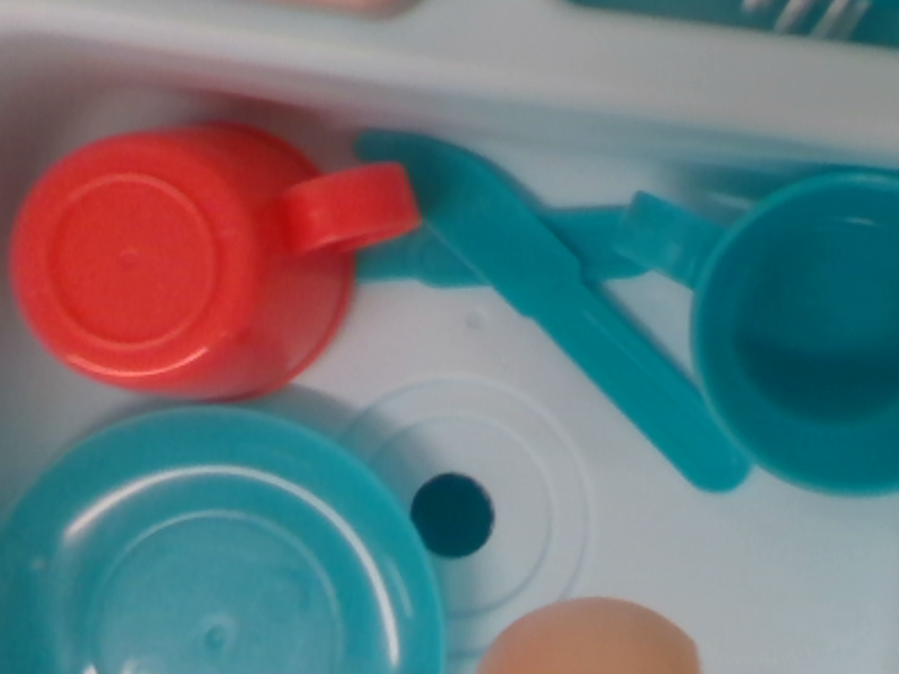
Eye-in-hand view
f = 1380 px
the red cup grasp width: 65mm
